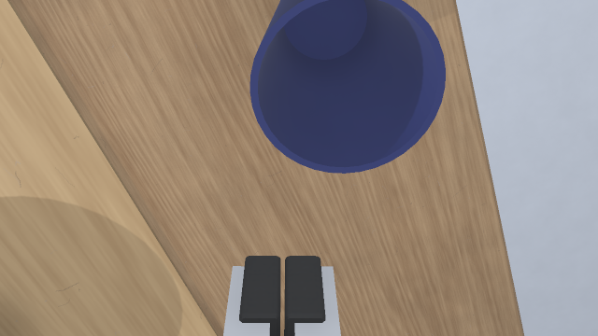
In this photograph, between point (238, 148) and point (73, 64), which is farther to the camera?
point (238, 148)

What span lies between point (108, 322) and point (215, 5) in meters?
0.256

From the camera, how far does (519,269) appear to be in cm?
127.4

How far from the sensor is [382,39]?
0.271 meters

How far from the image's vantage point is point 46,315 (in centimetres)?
40.1

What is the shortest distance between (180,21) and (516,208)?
105.7 cm

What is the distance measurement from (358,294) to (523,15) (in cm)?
76.7

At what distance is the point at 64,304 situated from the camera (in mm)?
396

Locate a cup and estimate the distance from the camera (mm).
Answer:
[347, 82], 282 mm

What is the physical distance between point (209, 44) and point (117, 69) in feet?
0.186

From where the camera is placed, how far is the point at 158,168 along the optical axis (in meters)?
0.345

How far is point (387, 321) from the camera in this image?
42.2 centimetres

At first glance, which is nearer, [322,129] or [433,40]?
[433,40]

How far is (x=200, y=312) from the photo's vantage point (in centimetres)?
40.6

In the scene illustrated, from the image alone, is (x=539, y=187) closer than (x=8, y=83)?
No

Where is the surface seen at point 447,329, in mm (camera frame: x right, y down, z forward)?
(119, 130, 429)

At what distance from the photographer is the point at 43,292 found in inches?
15.34

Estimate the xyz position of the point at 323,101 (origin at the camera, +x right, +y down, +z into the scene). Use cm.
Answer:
(1.2, -3.4, 26.8)
